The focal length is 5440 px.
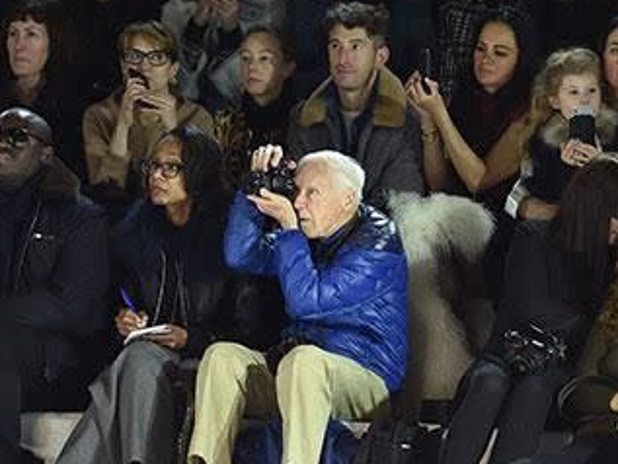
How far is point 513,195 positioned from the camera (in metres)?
14.5

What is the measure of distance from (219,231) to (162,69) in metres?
1.85

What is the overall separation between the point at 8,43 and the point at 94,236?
8.20ft

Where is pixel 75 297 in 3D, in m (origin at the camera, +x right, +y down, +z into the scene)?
(-0.61, 0.17, 14.24)

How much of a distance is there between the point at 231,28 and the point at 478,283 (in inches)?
112

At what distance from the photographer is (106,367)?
46.8 ft

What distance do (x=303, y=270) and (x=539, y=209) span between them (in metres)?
1.06

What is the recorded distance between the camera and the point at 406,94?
50.3ft

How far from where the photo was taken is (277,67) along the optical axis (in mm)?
16047

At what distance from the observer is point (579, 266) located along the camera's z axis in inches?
520

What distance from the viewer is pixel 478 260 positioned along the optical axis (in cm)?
1426

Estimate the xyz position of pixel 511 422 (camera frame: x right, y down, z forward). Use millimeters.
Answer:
(472, 443, 12679)

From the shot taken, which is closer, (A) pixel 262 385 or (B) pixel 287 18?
(A) pixel 262 385

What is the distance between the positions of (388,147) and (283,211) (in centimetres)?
135

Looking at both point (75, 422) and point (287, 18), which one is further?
point (287, 18)

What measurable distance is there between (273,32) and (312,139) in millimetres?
1000

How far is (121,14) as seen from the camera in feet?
57.4

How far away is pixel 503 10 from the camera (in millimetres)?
15548

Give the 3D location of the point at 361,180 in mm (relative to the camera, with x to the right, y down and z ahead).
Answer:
(133, -130, 13737)

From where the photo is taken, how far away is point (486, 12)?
51.7ft
